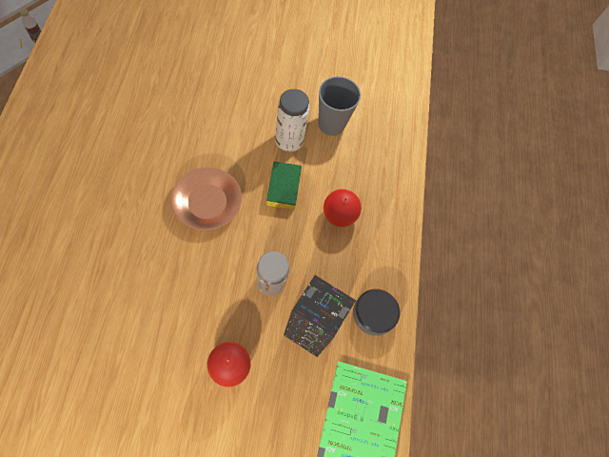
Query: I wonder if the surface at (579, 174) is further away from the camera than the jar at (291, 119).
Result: Yes.
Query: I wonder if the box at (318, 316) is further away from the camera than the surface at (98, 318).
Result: No.
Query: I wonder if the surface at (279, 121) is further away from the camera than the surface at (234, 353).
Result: Yes.
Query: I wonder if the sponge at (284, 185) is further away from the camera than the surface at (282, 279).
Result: Yes.
